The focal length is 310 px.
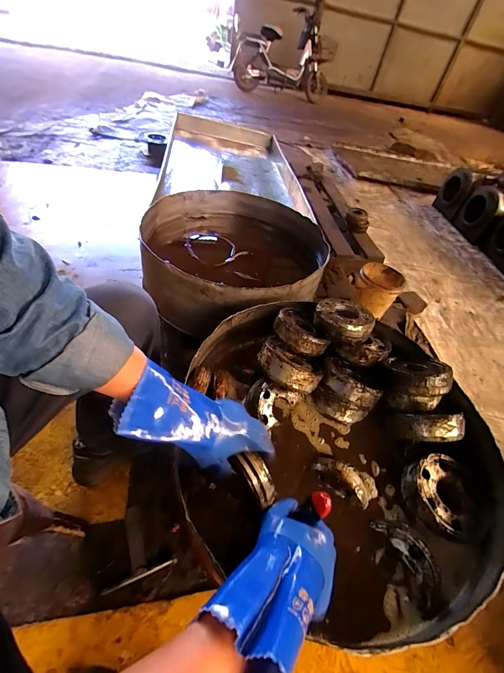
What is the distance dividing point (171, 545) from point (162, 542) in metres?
0.020

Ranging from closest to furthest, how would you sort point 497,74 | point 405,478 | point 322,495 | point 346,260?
point 322,495 < point 405,478 < point 346,260 < point 497,74

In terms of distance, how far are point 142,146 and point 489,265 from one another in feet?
6.757

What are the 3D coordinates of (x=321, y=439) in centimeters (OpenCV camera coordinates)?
(12.1, 17.7, 52.9)

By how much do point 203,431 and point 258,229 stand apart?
0.851 metres

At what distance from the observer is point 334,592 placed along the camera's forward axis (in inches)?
15.65

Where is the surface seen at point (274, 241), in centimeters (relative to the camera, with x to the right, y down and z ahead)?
(7.8, -32.7, 105.7)

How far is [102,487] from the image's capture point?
66.9cm

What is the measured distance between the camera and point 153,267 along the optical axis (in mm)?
733

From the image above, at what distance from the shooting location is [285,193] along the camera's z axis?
4.837 ft

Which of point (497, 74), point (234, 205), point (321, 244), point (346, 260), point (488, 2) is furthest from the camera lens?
point (497, 74)

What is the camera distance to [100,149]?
183.3cm

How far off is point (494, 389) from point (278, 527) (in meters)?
1.015

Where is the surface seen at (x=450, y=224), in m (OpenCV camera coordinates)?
(1.007, -0.567, 1.551)

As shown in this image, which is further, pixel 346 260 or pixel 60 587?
pixel 346 260

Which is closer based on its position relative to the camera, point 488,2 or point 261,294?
point 261,294

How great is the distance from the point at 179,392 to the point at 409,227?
1563mm

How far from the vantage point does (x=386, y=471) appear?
0.506 metres

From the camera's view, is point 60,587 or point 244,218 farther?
point 244,218

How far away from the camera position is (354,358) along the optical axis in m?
0.605

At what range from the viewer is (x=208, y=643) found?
225mm

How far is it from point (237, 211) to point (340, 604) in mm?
1026

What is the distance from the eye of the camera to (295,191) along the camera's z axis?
138.3 cm
